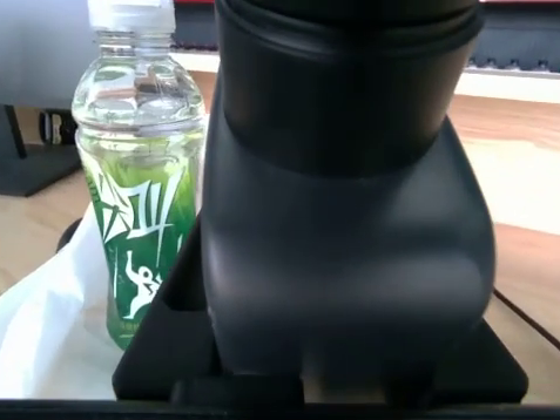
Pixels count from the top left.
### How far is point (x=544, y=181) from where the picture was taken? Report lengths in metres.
Close to 0.449 metres.

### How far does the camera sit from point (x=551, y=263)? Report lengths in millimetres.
The depth is 424 millimetres.

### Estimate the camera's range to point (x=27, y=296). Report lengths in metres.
Maybe 0.214 metres.

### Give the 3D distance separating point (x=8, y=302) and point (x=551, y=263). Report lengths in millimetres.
494 millimetres

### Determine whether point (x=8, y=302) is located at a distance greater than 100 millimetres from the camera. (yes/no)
yes

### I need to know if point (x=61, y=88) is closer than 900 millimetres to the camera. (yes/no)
yes

